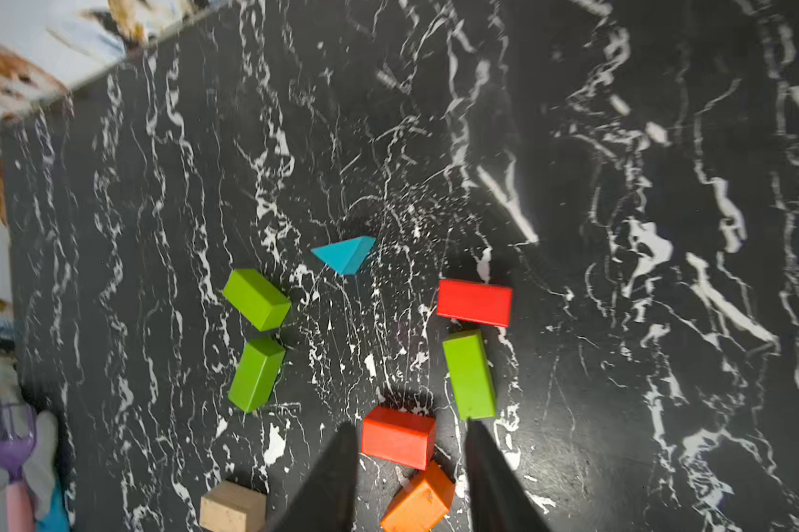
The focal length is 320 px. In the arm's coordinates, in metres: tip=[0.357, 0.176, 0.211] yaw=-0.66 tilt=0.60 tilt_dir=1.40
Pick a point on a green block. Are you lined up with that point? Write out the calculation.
Green block: at (463, 347)
Going straight down, the gripper lands at: (484, 332)
Gap right in the image ≈ -0.015 m
Gap up in the image ≈ -0.009 m
Image right, in the arm's axes = (cos(yaw), sin(yaw)) = (cos(-0.66), sin(-0.66)) = (0.790, -0.613)
Image up, in the arm's axes = (-sin(yaw), cos(yaw)) = (0.613, 0.790)
Move = gap right × image right + gap up × image up = -0.015 × (0.790, -0.613) + (-0.009) × (0.613, 0.790) = (-0.017, 0.002) m
Target = tip + move = (0.357, 0.176) + (-0.017, 0.002) = (0.340, 0.178) m
Distance to move = √((-0.017)² + 0.002²) = 0.017 m
Lined up (within 0.02 m)? 0.017 < 0.02, so yes
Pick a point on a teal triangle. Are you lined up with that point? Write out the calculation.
Teal triangle: at (342, 256)
Going straight down, the gripper lands at: (484, 332)
Gap right in the image ≈ -0.125 m
Gap up in the image ≈ 0.060 m
Image right, in the arm's axes = (cos(yaw), sin(yaw)) = (cos(-0.66), sin(-0.66)) = (0.790, -0.613)
Image up, in the arm's axes = (-sin(yaw), cos(yaw)) = (0.613, 0.790)
Move = gap right × image right + gap up × image up = -0.125 × (0.790, -0.613) + 0.060 × (0.613, 0.790) = (-0.062, 0.124) m
Target = tip + move = (0.357, 0.176) + (-0.062, 0.124) = (0.295, 0.300) m
Distance to move = √((-0.062)² + 0.124²) = 0.139 m
Lined up (within 0.02 m)? 0.139 ≥ 0.02, so no
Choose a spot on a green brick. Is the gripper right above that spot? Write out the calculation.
Green brick: at (263, 353)
Going straight down, the gripper lands at: (484, 332)
Gap right in the image ≈ -0.215 m
Gap up in the image ≈ -0.029 m
Image right, in the arm's axes = (cos(yaw), sin(yaw)) = (cos(-0.66), sin(-0.66)) = (0.790, -0.613)
Image up, in the arm's axes = (-sin(yaw), cos(yaw)) = (0.613, 0.790)
Move = gap right × image right + gap up × image up = -0.215 × (0.790, -0.613) + (-0.029) × (0.613, 0.790) = (-0.188, 0.109) m
Target = tip + move = (0.357, 0.176) + (-0.188, 0.109) = (0.169, 0.285) m
Distance to move = √((-0.188)² + 0.109²) = 0.217 m
Lined up (within 0.02 m)? 0.217 ≥ 0.02, so no
